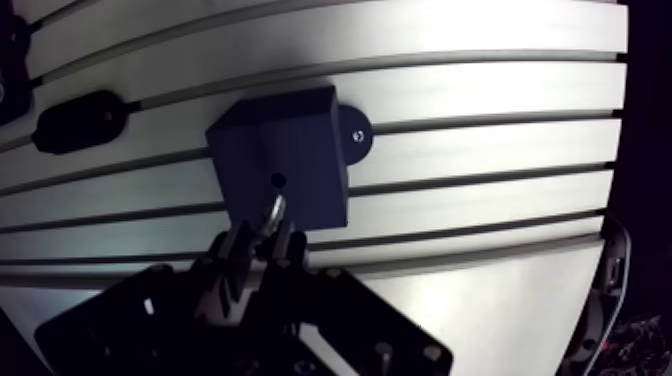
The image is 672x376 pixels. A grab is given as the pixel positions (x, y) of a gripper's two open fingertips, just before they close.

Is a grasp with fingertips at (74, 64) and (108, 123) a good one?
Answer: No

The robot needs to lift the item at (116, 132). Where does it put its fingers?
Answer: [[41, 90], [86, 167]]

